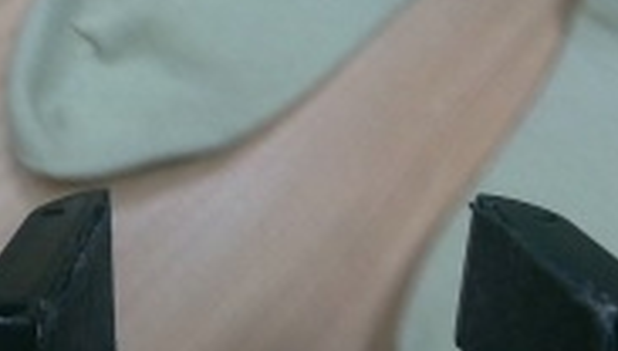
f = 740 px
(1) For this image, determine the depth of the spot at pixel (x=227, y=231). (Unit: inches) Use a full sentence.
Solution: Relative to the camera, the spot at pixel (x=227, y=231) sits at a depth of 6.4 inches.
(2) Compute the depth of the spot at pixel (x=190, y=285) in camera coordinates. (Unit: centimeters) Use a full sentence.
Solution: From the viewpoint of this photo, the spot at pixel (x=190, y=285) is 15.4 centimeters away.
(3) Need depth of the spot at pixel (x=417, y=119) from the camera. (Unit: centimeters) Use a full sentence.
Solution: Looking through the camera, the spot at pixel (x=417, y=119) is about 18.7 centimeters away.
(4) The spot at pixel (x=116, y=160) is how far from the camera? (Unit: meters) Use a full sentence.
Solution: The spot at pixel (x=116, y=160) lies at roughly 0.164 meters from the camera.
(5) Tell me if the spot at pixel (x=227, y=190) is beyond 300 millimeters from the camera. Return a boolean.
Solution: false
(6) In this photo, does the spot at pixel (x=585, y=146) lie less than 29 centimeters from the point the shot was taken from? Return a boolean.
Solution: true
